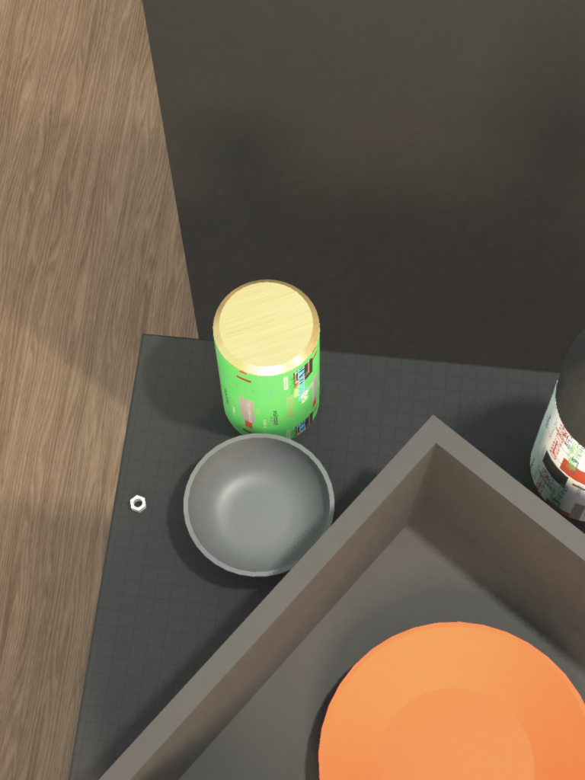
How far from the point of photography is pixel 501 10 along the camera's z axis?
95.8cm

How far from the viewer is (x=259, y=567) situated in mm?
973

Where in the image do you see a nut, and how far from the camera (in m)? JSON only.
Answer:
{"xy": [135, 500], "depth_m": 1.002}

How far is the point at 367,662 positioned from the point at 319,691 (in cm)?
4.0

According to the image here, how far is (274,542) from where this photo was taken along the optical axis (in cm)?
98.8

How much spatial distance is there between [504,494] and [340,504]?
15.8 cm

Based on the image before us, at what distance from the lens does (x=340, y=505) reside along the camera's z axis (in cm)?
100.2

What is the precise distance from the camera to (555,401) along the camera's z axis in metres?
0.867

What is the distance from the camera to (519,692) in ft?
3.071

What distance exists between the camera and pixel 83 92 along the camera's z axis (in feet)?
6.906

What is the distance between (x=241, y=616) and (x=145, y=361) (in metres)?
0.196

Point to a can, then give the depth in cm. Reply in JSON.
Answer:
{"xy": [268, 358], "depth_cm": 91.2}

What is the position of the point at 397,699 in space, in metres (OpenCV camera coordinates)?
(0.066, 0.195, 0.938)

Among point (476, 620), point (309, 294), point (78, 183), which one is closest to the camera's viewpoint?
point (476, 620)

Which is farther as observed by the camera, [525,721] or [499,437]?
[499,437]

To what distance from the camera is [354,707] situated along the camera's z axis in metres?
0.927

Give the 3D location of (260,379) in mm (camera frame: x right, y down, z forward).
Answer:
(-20, -6, 918)

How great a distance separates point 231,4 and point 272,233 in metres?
0.303
